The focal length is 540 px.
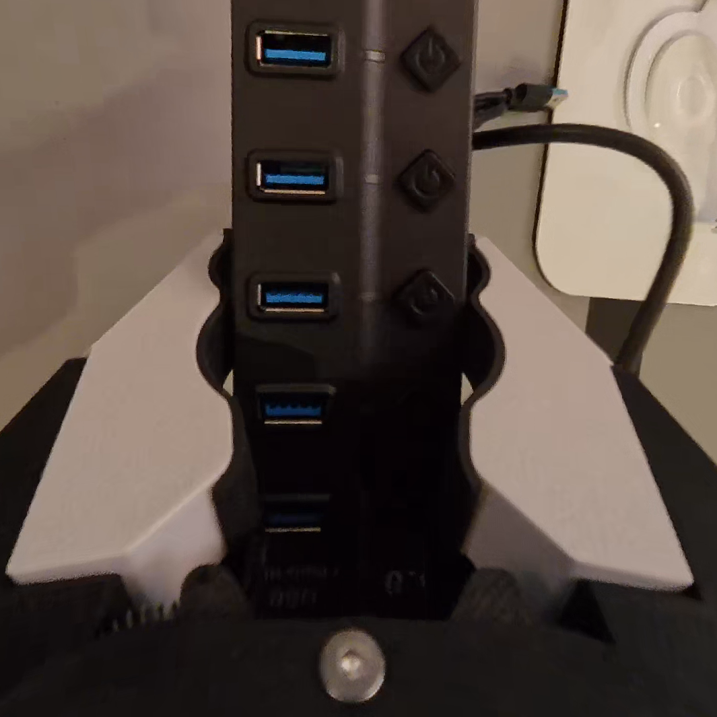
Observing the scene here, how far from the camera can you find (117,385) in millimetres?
86

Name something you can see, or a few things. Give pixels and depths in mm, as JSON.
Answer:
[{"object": "white plate", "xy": [660, 80], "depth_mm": 270}]

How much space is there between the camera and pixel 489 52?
0.241 m

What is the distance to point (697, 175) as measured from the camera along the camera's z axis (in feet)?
0.982

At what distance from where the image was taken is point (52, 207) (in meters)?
0.189

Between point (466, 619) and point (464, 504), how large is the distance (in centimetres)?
1.7

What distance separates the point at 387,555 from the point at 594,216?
0.236 m

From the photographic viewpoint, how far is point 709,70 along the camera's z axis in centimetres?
28.1

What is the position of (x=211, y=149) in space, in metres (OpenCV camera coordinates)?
(-0.059, -0.083, 0.204)

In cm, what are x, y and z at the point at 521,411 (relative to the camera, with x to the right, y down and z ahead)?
(2.4, 0.7, 8.4)

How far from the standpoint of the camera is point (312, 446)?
108 millimetres

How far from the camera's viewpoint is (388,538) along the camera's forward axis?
11.4 cm

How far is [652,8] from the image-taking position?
0.873 feet
